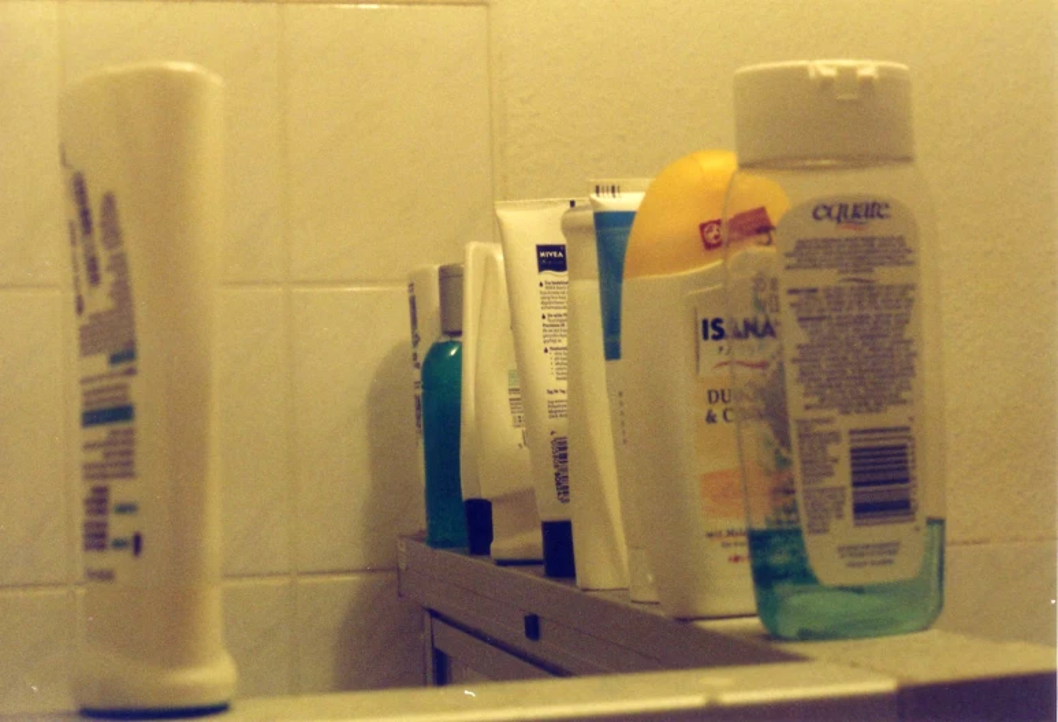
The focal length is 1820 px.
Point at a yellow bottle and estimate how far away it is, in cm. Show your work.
Pixel: (688, 389)
Opposite edges: (680, 159), (692, 614)
Span in the image = √((692 - 680)² + (614 - 159)²) = 455 px
Actual span ≈ 17.6 cm
Depth = focal length × actual span / span in the image = 1820 × 17.6 / 455 = 70.4 cm
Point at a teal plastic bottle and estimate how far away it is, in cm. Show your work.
Pixel: (444, 417)
Opposite edges: (442, 546), (447, 267)
Span in the image = √((447 - 442)² + (546 - 267)²) = 279 px
Actual span ≈ 17.8 cm
Depth = focal length × actual span / span in the image = 1820 × 17.8 / 279 = 116.1 cm
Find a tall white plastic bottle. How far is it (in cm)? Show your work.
Pixel: (146, 387)
Opposite edges: (141, 70), (152, 715)
Span in the image = √((152 - 141)² + (715 - 70)²) = 645 px
Actual span ≈ 18.8 cm
Depth = focal length × actual span / span in the image = 1820 × 18.8 / 645 = 53.0 cm
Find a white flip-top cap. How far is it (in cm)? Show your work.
Pixel: (823, 111)
Opposite edges: (734, 112), (911, 110)
Span in the image = √((911 - 734)² + (112 - 110)²) = 177 px
Actual span ≈ 6.3 cm
Depth = focal length × actual span / span in the image = 1820 × 6.3 / 177 = 64.8 cm
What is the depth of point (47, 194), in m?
1.324
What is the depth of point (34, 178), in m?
1.322
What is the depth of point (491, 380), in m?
1.016
